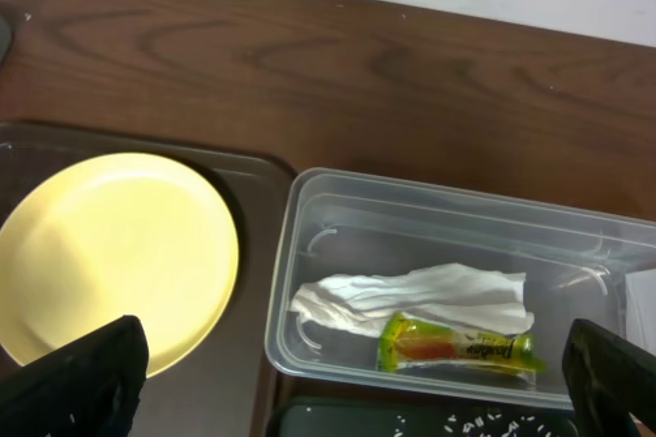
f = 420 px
The tub @ [497, 202] is positioned to the gripper's right.
In the gripper's forward direction, the gap from the tips to the tub @ [497, 202] measures 20 cm.
